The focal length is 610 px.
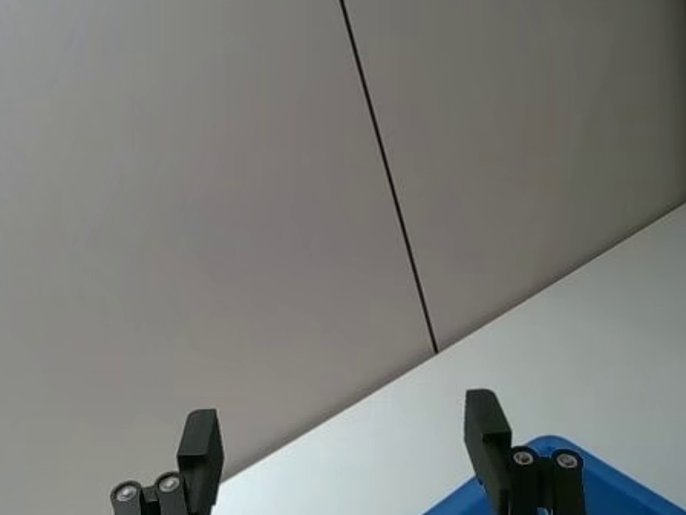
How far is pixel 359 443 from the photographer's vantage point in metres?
0.51

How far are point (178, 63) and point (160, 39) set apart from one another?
2.2 centimetres

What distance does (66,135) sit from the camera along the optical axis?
41.8 centimetres

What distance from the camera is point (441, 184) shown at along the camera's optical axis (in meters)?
0.58

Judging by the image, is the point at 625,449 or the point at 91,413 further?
the point at 91,413

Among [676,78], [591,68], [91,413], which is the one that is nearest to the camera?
[91,413]

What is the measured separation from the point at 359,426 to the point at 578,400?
179mm

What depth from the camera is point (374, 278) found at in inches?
22.16

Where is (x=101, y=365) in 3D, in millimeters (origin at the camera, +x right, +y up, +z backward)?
(-184, -82, -459)

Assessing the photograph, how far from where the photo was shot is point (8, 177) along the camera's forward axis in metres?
0.41

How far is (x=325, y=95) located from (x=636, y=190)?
0.41 metres

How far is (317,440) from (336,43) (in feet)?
1.11

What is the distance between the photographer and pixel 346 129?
52.1 centimetres

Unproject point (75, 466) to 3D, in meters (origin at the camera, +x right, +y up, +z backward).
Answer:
(-0.204, -0.159, -0.463)

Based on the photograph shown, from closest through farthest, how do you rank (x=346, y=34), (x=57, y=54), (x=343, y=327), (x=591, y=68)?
1. (x=57, y=54)
2. (x=346, y=34)
3. (x=343, y=327)
4. (x=591, y=68)

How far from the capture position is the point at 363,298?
561 millimetres

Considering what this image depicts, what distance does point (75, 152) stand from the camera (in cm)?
42.3

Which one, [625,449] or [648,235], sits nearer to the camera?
[625,449]

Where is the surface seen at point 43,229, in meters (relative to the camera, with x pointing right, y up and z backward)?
(-0.215, 0.020, -0.423)

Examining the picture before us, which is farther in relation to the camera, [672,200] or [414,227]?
[672,200]

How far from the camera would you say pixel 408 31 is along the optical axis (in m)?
0.53

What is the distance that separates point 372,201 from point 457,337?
0.578ft

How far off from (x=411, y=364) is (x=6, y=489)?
0.36 meters
